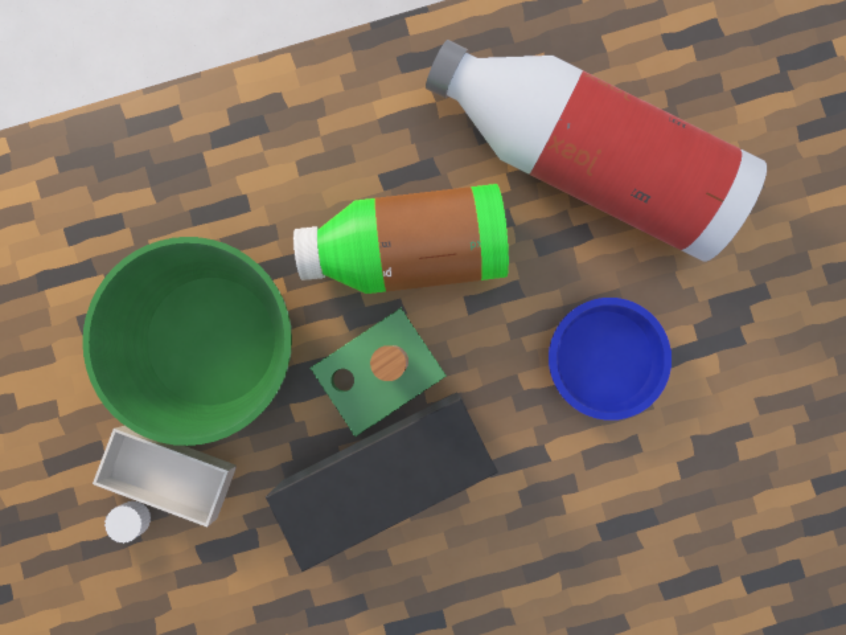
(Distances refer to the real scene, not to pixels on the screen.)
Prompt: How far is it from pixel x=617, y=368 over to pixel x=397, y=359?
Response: Approximately 15.1 cm

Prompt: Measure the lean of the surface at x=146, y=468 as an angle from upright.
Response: Approximately 90 degrees

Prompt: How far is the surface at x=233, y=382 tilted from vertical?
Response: Approximately 90 degrees

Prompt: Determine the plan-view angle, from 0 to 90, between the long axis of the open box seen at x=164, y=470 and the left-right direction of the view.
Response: Approximately 20 degrees

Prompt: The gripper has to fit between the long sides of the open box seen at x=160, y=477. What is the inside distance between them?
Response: Approximately 3.1 cm

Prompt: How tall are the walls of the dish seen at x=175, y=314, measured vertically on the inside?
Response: Approximately 4.7 cm

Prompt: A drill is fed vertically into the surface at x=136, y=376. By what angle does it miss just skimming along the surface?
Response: Approximately 23 degrees

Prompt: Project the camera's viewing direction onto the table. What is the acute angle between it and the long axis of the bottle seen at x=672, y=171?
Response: Approximately 59 degrees

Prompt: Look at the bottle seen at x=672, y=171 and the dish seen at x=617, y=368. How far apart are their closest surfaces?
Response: Approximately 3.9 cm

